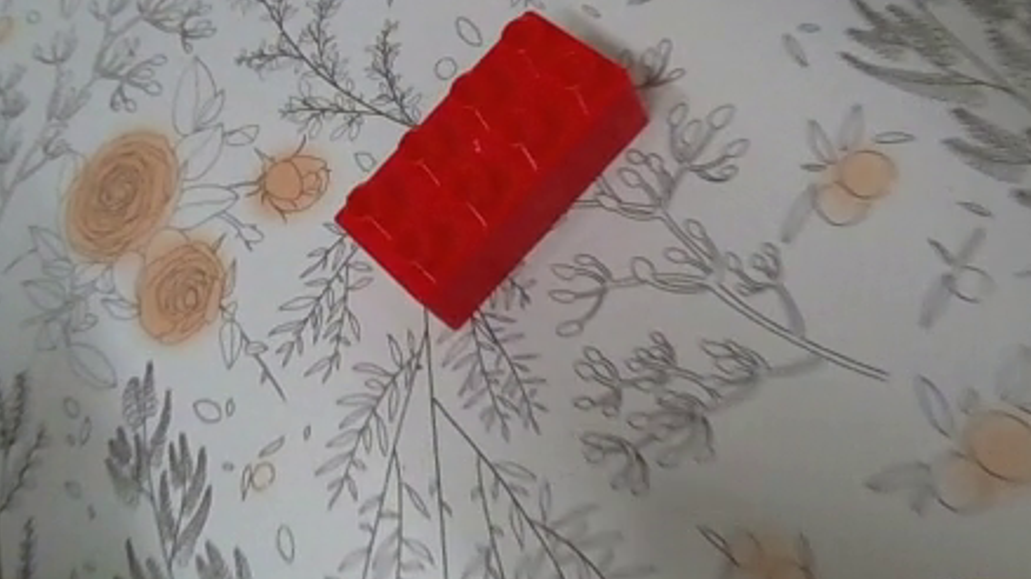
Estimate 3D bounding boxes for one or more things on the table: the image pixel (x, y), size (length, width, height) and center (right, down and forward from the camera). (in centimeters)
- red toy brick: [521, 135], [6.2, 3.2, 2.2], [-0.3, -2.5, 19.8] cm

